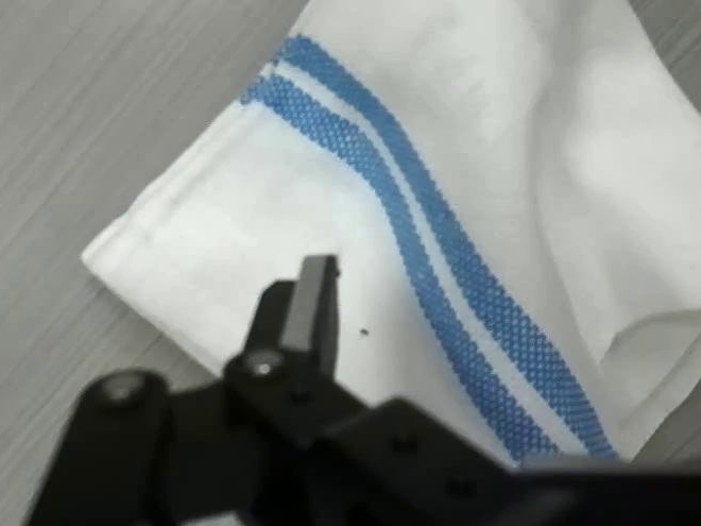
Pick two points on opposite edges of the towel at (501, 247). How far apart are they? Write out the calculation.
True span ~ 15.9 cm
Edge pixels: (277, 52), (679, 403)
Apparent span = sqrt((679 - 277)**2 + (403 - 52)**2) = 534 px
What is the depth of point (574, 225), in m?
0.200
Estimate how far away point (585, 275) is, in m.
0.204
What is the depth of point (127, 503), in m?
0.086
